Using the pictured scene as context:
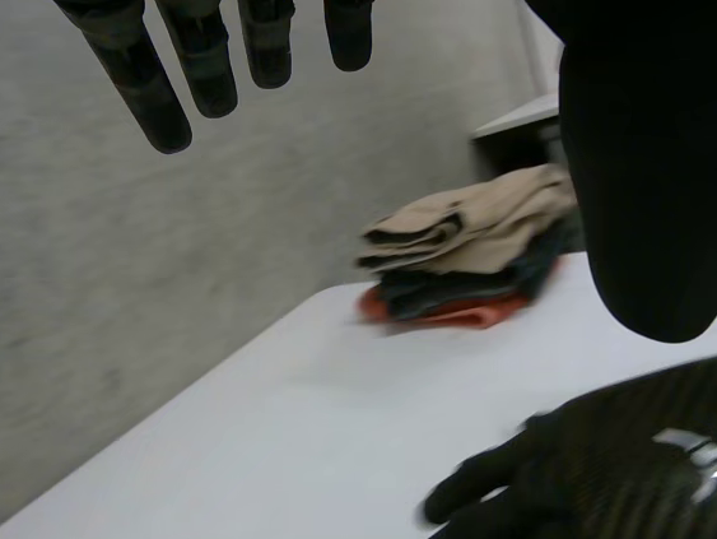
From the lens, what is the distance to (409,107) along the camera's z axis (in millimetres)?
1388

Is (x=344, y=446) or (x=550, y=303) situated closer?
(x=344, y=446)

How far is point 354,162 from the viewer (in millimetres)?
1150

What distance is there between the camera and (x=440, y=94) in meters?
1.559

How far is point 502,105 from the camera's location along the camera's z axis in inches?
80.79

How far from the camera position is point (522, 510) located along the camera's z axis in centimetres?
16.7

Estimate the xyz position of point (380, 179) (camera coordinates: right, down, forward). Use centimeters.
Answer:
(5.4, -22.3, 122.9)

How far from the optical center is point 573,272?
2.140ft

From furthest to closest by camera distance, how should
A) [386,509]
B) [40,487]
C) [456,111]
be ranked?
[456,111] > [40,487] > [386,509]

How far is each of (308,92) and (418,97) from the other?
1.631 feet

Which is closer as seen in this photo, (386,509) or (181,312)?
(386,509)

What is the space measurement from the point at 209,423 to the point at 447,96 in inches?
52.61

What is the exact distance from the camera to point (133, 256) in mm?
696

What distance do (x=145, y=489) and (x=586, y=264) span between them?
23.22 inches

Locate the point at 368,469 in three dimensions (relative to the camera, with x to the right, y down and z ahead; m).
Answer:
(0.009, 0.165, 0.415)

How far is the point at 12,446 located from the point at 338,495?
403 millimetres

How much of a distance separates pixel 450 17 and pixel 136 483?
169.1cm

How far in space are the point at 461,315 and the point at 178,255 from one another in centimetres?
42.9

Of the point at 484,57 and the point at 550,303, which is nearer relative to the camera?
the point at 550,303

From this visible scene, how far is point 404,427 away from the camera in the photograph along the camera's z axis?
17.90 inches

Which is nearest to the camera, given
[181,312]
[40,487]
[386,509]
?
[386,509]

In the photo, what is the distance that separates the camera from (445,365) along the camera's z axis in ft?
1.758

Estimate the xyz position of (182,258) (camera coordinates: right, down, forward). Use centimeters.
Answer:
(-26.6, -1.8, 75.9)
